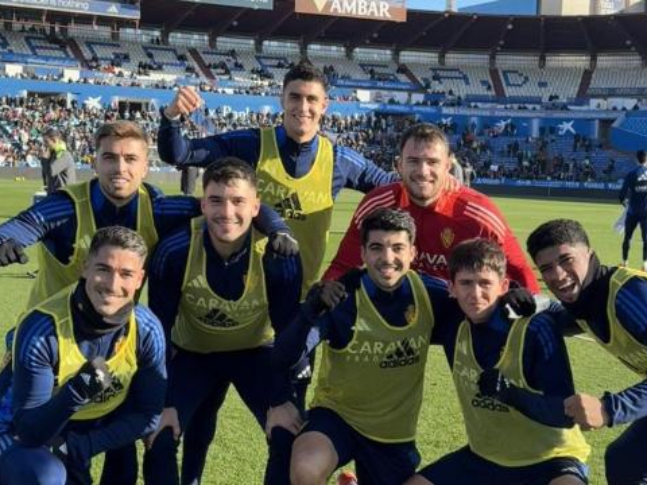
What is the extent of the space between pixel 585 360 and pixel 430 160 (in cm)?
390

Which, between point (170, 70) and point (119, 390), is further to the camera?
point (170, 70)

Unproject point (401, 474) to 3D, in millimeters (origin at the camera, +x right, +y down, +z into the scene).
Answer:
(387, 1159, 3990)

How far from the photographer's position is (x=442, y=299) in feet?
13.5

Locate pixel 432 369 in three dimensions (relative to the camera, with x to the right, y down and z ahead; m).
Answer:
(0.95, 1.11, 7.00)

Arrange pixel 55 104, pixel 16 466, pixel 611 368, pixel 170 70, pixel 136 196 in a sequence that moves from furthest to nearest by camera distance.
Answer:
pixel 170 70, pixel 55 104, pixel 611 368, pixel 136 196, pixel 16 466

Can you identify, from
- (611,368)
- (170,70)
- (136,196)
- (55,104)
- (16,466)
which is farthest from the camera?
(170,70)

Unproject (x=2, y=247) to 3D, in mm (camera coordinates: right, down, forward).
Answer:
(-1570, 23, 3943)

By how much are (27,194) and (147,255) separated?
87.1 feet

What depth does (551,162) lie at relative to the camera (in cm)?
5014

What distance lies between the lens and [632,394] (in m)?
3.13

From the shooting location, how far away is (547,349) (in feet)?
11.9

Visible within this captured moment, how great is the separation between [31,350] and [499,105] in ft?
177

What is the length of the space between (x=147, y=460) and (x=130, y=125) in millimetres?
1784

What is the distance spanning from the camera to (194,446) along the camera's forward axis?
446 cm

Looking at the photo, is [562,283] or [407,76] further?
[407,76]

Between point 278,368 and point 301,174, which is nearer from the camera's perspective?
point 278,368

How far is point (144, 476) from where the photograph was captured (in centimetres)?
416

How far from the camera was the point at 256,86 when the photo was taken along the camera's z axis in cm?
5318

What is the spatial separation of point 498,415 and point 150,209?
216cm

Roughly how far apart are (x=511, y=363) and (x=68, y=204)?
8.19 feet

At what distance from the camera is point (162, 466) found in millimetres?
4073

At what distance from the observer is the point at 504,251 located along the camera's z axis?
4316 mm
